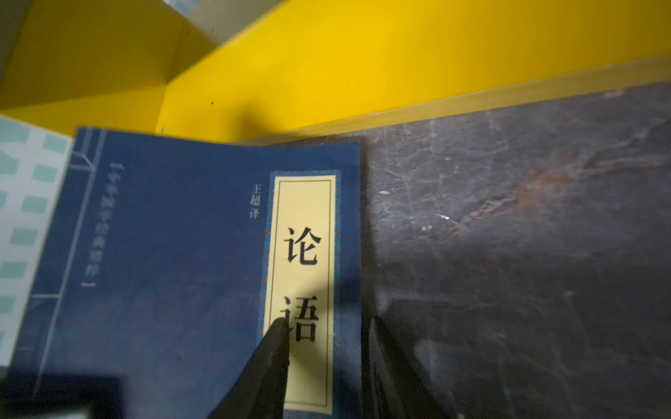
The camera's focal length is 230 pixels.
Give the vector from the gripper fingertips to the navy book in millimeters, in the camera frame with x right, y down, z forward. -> (-57, -34, 13)
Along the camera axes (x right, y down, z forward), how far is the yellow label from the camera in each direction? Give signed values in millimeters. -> (-12, 23, 102)
